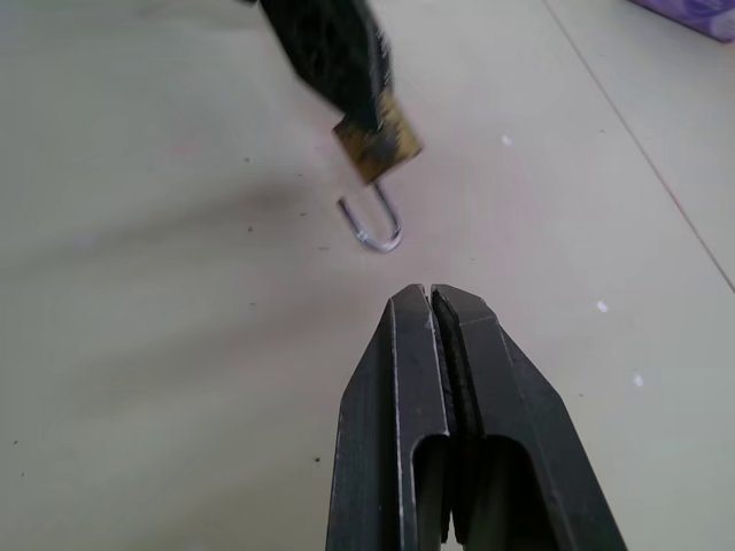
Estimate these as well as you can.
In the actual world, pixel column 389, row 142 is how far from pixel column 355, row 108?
0.017 m
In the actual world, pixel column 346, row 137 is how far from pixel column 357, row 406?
0.116 m
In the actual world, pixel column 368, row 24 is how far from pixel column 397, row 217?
0.075 m
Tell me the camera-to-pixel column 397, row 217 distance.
0.188 m
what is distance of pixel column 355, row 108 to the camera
0.150 m
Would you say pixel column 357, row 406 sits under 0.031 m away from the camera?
no
